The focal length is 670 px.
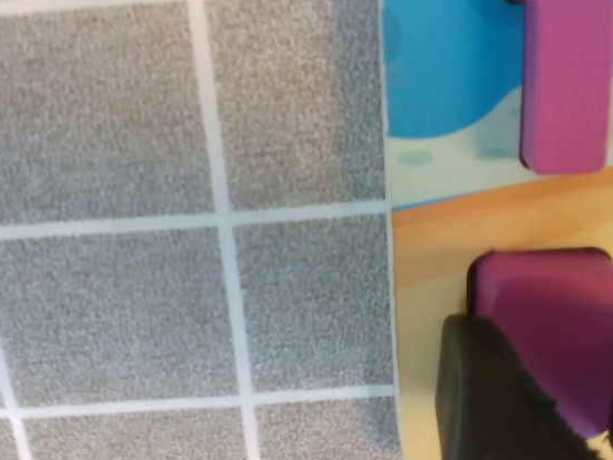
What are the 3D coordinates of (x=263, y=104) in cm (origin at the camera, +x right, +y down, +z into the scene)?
(-0.7, -2.2, 11.8)

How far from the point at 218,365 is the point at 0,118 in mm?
62

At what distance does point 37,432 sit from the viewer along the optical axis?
14.3 centimetres

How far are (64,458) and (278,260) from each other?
0.065 m

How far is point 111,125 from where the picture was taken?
0.121 meters

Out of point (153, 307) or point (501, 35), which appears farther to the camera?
point (153, 307)

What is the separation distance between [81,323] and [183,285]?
2.2 cm

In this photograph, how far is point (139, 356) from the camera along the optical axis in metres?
0.135

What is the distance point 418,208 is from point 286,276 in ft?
0.095

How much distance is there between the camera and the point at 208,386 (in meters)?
0.137

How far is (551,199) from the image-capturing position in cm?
11.4

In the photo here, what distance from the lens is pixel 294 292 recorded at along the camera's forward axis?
129mm

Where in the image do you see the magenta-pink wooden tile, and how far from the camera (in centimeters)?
[557, 320], 11.3 centimeters

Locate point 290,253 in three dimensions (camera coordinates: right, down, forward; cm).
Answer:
(-0.3, 0.5, 12.7)

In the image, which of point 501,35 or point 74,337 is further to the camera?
point 74,337

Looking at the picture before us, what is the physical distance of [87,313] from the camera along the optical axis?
13.3 cm

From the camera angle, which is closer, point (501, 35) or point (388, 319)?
point (501, 35)

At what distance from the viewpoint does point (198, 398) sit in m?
0.138
